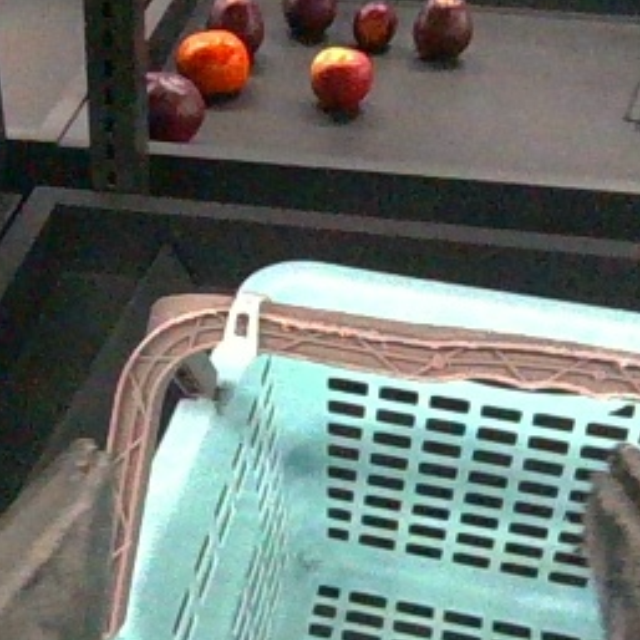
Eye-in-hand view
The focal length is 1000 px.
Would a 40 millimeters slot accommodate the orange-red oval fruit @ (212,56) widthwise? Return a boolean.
false
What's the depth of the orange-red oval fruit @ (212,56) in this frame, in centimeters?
about 118.1 centimeters
